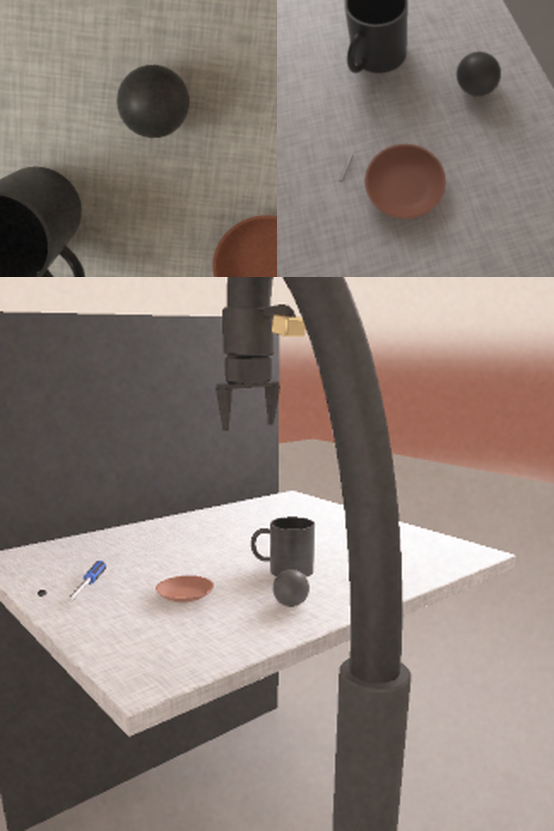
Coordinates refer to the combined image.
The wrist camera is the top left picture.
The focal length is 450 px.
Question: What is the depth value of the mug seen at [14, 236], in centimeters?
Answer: From the viewpoint of this photo, the mug seen at [14, 236] is 44.1 centimeters away.

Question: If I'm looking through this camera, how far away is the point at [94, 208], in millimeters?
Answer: From where the picture was taken, the point at [94, 208] is about 433 millimeters away.

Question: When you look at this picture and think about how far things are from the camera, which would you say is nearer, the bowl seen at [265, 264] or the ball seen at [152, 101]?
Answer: Between the bowl seen at [265, 264] and the ball seen at [152, 101], the one closer to the camera is the ball.

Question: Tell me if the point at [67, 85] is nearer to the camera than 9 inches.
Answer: no

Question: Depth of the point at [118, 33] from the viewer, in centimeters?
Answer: The distance from the camera to the point at [118, 33] is 41.0 centimeters.

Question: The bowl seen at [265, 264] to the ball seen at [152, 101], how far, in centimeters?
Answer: Measured point to point, the bowl seen at [265, 264] and the ball seen at [152, 101] are 19.5 centimeters apart.

